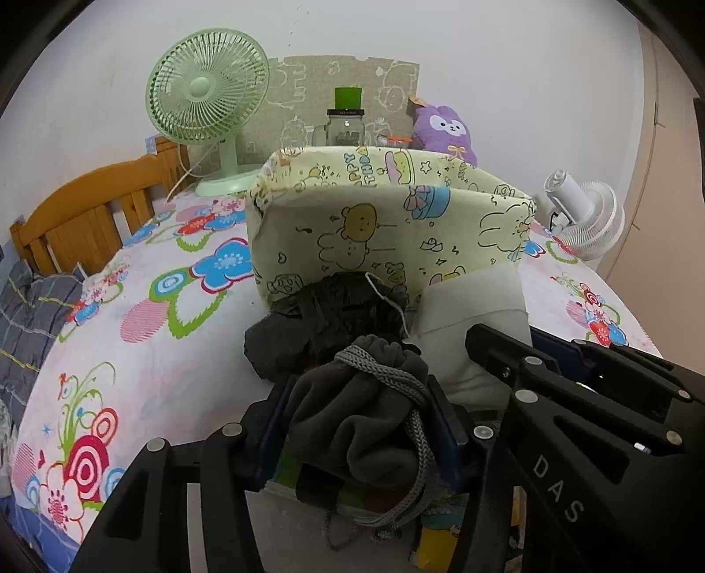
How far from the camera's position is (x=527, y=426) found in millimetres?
52

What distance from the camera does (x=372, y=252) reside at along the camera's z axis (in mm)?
158

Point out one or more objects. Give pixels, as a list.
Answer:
- mint green fan [207, 88]
- orange wooden headboard [83, 212]

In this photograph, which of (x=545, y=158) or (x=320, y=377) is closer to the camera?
(x=320, y=377)

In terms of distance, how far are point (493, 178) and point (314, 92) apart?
51.0cm

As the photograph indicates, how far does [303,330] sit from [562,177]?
79.5 centimetres

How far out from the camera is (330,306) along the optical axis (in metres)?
0.14

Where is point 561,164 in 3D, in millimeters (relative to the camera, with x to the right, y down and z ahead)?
(701, -489, 623)

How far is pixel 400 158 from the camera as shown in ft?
0.84

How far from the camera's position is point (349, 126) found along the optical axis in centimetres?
42.2

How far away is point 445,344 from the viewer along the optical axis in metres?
0.13

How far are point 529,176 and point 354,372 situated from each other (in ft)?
2.97

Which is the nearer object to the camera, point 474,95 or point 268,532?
point 268,532

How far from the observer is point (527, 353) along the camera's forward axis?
89 millimetres

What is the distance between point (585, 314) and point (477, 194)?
0.660 ft

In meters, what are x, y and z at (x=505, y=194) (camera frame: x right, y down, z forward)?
(0.121, -0.091, 0.180)

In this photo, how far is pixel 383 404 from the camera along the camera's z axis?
87mm

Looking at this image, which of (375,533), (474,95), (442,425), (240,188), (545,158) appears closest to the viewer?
(442,425)
